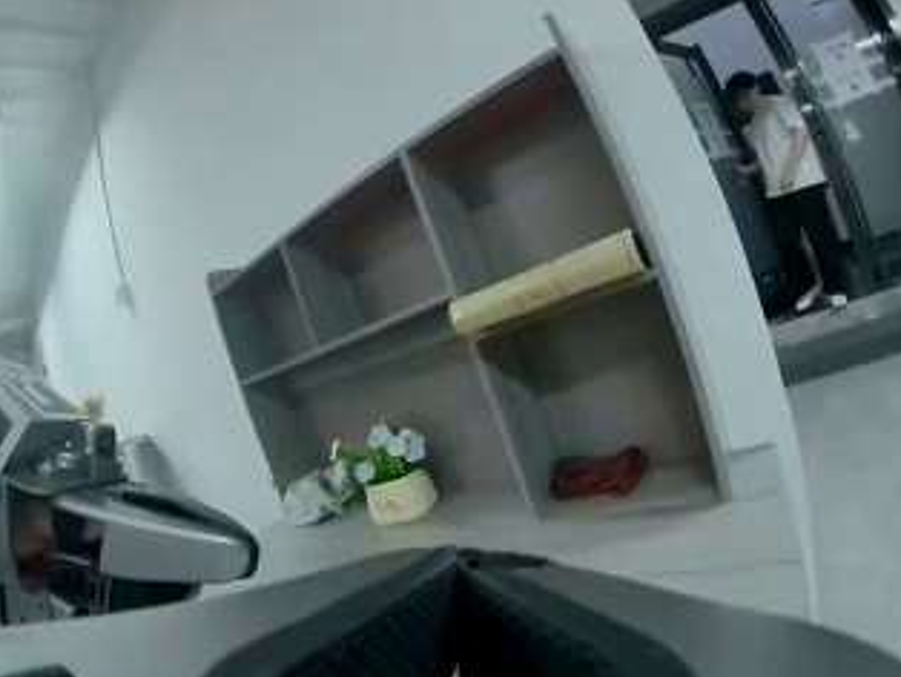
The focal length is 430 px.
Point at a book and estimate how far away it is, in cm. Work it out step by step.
Position in the image: (552, 282)
Edges: (452, 321), (641, 253)
Size in the image = √((641 − 452)² + (321 − 253)²) = 201 px
Real size ≈ 22.3 cm
Distance = focal length × real size ÷ size in the image = 430 × 22.3 ÷ 201 = 47.7 cm
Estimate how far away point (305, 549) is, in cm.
74.0
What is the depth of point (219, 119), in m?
1.010
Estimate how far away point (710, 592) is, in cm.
31.8
